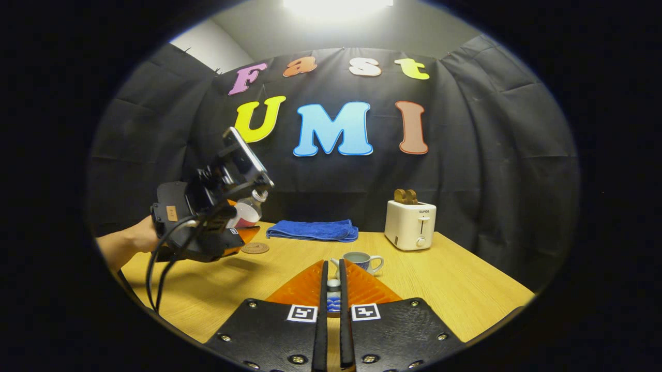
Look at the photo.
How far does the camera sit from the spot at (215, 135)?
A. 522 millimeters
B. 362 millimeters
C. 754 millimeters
C. 754 millimeters

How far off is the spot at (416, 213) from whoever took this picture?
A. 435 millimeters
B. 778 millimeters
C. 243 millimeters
A. 435 millimeters

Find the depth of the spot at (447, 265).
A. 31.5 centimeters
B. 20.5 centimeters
A. 31.5 centimeters

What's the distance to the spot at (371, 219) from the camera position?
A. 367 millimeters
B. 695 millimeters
B. 695 millimeters

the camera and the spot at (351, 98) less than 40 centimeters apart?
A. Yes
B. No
B. No

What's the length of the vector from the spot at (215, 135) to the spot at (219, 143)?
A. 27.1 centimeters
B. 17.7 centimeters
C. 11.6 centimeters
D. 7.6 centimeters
D. 7.6 centimeters

